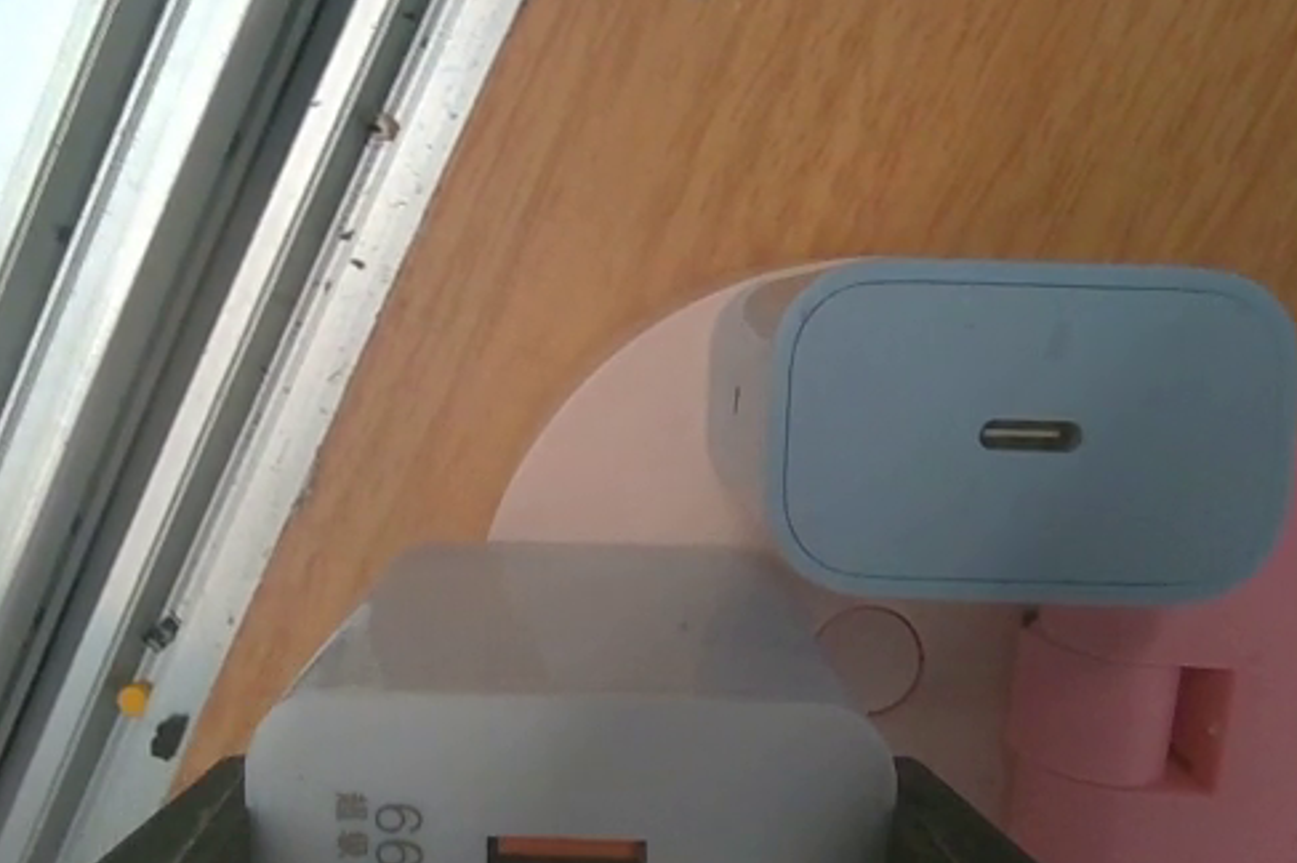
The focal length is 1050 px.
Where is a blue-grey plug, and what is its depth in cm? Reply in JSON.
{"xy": [1021, 427], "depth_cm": 8.2}
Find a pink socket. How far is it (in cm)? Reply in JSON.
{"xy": [1290, 771], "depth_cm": 11.3}
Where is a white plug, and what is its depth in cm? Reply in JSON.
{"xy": [571, 851], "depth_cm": 8.2}
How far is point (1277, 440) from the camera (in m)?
0.081
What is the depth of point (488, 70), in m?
0.148
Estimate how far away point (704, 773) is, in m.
0.081
